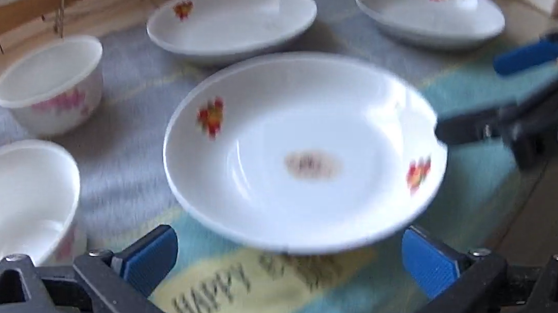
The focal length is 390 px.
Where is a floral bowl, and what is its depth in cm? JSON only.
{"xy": [62, 92], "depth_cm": 25.3}
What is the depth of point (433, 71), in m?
0.35
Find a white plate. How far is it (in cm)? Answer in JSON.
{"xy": [301, 152], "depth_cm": 25.5}
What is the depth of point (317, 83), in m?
0.30
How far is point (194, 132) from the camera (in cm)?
25.3
